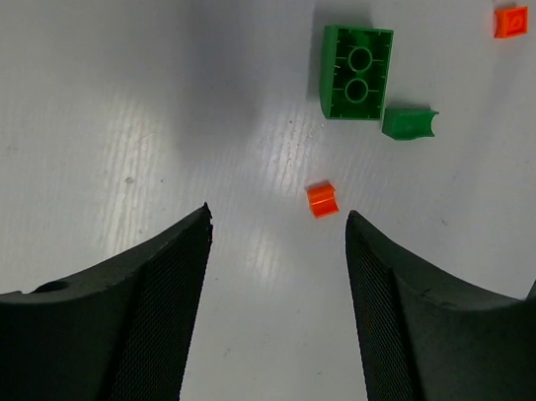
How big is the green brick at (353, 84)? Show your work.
Physical span ≈ 4.6 cm
Edge pixels: (351, 118), (358, 28)
Span in pixels = sqrt((358 - 351)^2 + (118 - 28)^2) = 90 px
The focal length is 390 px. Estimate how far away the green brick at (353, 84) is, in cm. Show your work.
Distance from the camera = focal length * physical span / span in pixels = 390 * 4.6 / 90 = 19.9 cm
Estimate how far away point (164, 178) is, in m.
0.219
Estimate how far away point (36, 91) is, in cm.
18.9
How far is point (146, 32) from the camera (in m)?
0.192
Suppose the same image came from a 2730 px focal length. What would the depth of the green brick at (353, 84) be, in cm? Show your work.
Distance from the camera = focal length * physical span / span in pixels = 2730 * 4.6 / 90 = 139.5 cm
